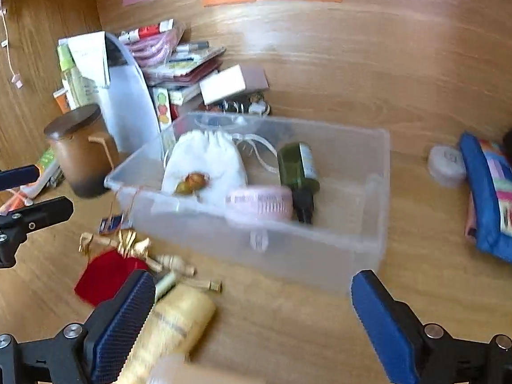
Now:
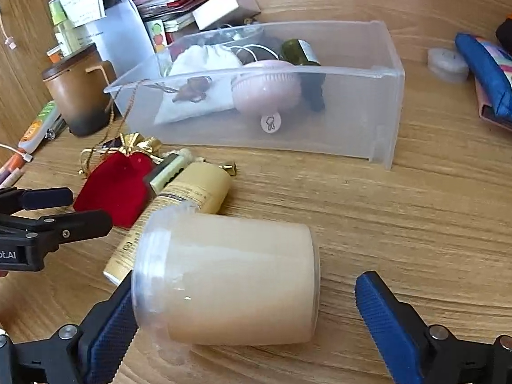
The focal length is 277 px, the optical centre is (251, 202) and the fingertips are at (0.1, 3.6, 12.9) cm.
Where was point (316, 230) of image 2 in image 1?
[282, 363]
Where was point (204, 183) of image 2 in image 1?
[193, 312]
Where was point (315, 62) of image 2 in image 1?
[311, 178]
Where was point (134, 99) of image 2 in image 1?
[133, 204]
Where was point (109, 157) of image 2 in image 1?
[107, 252]
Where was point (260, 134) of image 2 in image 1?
[248, 251]
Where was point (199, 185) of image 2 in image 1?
[188, 314]
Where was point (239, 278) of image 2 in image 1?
out of view
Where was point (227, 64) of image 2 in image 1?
[227, 158]
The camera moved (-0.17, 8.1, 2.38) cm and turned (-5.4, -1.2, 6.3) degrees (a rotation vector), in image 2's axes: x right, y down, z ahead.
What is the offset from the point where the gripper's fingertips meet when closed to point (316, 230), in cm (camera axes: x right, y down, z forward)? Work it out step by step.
Same point in image 1: (282, 363)
Lens distortion: too large to triangulate
Estimated depth ≈ 16.7 cm
Right of the camera ≈ 4.1 cm
Down from the camera ≈ 1.7 cm
Offset = (right, down, depth) - fingertips = (4.1, 1.7, 16.7) - (0.1, 3.6, 12.9) = (4.0, -1.9, 3.8) cm
If I closed now, would that point be between the fingertips? no
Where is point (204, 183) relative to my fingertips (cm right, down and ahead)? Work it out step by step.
Same point in image 1: (193, 312)
Lens distortion: too large to triangulate
Estimated depth ≈ 17.9 cm
Right of the camera = (x - centre x) * depth / focal length = (204 - 251) * 17.9 / 277 = -3.0 cm
Down from the camera = (y - centre y) * depth / focal length = (183 - 202) * 17.9 / 277 = -1.2 cm
Offset = (right, down, depth) - fingertips = (-3.0, -1.2, 17.9) - (0.1, 3.6, 12.9) = (-3.1, -4.8, 5.0) cm
If I closed now, would that point be between the fingertips? no
